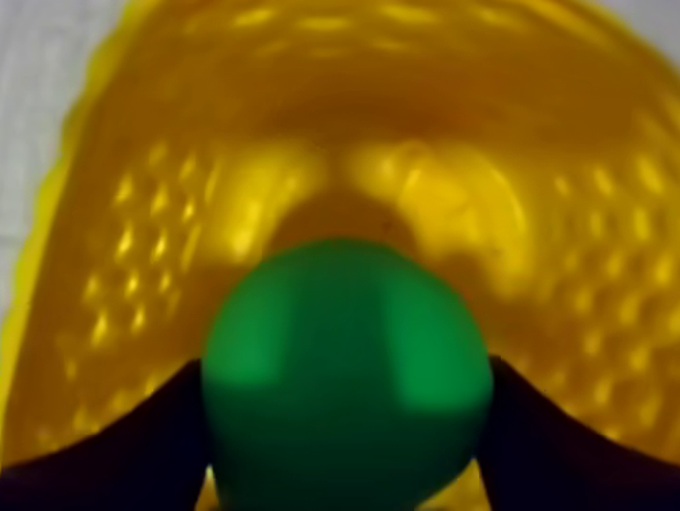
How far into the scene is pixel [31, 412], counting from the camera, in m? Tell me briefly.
Roughly 0.12 metres from the viewpoint.
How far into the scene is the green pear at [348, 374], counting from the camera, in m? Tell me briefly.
Roughly 0.10 metres from the viewpoint.
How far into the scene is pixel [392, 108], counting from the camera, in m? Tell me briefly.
Roughly 0.20 metres from the viewpoint.
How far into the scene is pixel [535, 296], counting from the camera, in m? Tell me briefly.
Roughly 0.21 metres from the viewpoint.
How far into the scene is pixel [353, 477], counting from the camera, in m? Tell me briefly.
Roughly 0.09 metres from the viewpoint.
